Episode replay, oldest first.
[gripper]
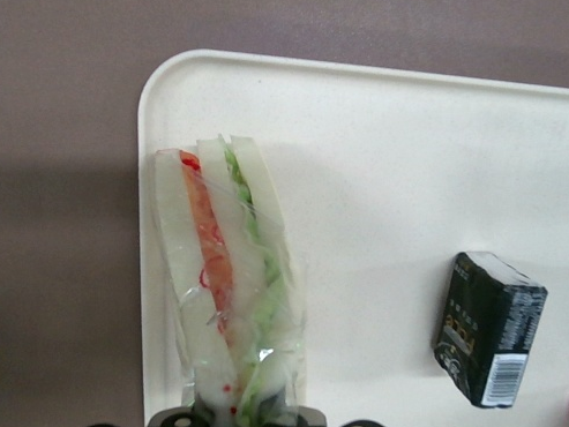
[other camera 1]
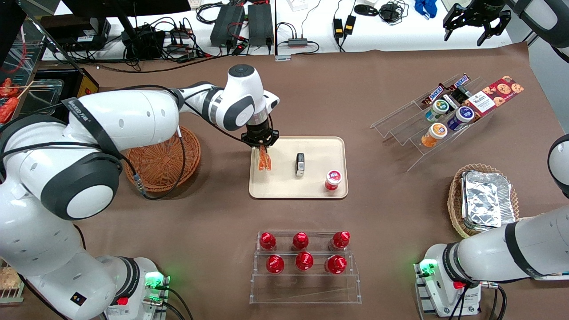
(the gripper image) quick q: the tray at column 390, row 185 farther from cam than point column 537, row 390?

no

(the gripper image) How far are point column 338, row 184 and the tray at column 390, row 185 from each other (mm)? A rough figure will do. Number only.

30

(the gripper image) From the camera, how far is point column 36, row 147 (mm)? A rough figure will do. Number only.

239

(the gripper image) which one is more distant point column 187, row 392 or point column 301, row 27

point column 301, row 27

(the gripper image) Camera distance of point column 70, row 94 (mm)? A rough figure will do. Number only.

234

